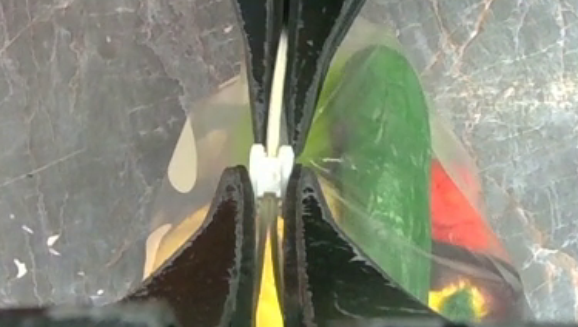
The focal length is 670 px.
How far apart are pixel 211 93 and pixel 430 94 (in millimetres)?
122

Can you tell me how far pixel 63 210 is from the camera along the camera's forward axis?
0.390 m

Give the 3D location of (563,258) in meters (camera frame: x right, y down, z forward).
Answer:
(0.137, 0.047, 0.339)

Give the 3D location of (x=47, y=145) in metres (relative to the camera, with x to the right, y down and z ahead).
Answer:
(-0.144, -0.011, 0.396)

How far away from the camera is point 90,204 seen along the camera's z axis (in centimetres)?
38.7

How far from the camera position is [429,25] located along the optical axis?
0.362 metres

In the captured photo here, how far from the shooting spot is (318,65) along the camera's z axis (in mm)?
152

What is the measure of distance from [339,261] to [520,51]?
29.1 cm

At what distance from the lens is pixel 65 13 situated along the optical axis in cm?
40.3

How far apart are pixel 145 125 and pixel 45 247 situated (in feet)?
0.298

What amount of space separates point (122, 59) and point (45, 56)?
0.167ft

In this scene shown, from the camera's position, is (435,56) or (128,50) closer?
(435,56)

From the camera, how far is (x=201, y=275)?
9.1 centimetres

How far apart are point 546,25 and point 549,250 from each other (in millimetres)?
117

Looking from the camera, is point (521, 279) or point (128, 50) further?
point (128, 50)

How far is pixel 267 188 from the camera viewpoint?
0.137 metres

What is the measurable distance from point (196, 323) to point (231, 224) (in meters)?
0.038

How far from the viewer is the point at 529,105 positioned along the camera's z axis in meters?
0.349

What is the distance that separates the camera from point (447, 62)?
1.176 ft

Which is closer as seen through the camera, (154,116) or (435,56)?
(435,56)

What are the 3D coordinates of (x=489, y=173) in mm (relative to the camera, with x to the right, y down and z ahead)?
(104, 5, 349)
